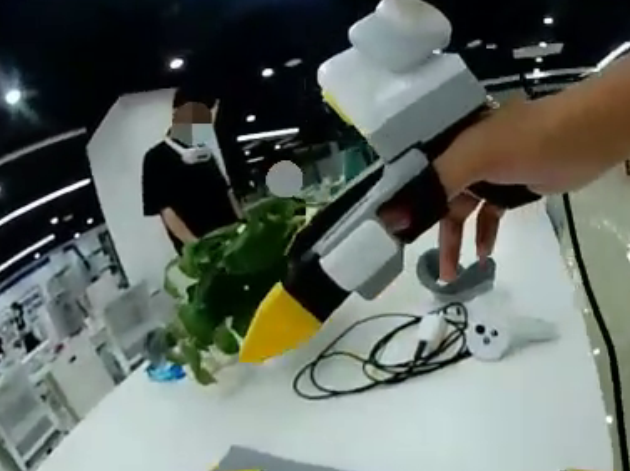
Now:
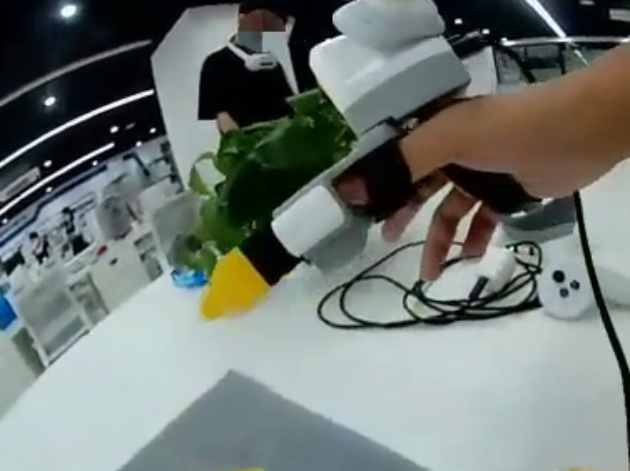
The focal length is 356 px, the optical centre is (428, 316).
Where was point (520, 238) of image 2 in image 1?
[449, 300]
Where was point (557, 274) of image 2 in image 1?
[479, 328]
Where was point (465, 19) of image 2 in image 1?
hidden
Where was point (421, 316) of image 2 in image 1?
[380, 379]
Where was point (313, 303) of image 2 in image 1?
[289, 381]
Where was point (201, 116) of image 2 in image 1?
[146, 211]
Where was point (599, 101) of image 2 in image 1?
moved
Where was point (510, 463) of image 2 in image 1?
[465, 469]
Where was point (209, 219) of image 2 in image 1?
[188, 318]
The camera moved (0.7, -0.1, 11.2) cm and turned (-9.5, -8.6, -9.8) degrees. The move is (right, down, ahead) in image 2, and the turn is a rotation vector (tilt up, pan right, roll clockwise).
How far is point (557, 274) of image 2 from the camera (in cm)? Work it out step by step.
In image 1: (479, 328)
Lens distortion: too large to triangulate
Depth by eye: about 37.3 cm
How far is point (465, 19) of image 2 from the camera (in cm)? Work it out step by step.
In image 1: hidden, so can't triangulate
Depth by eye: about 396.1 cm
